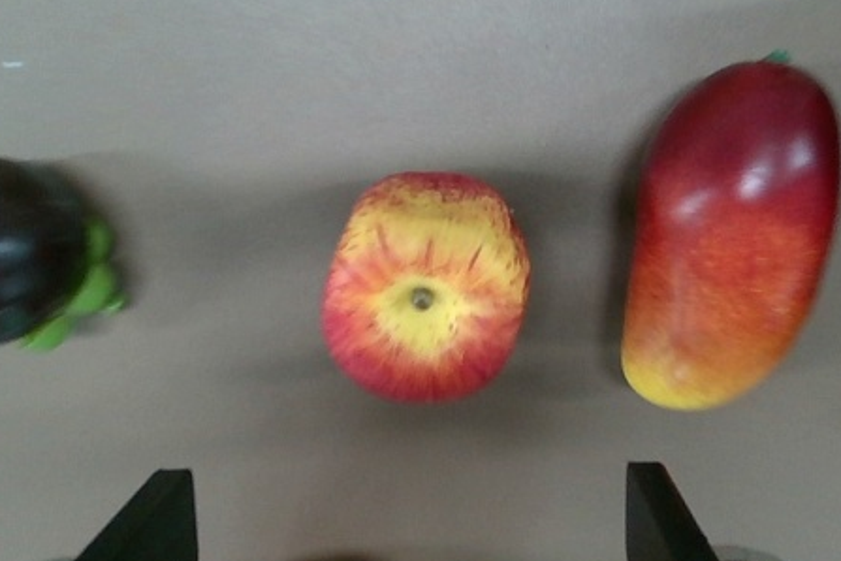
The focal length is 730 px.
How far away from the fingertips is the apple at pixel [428, 283]? 6.5 centimetres
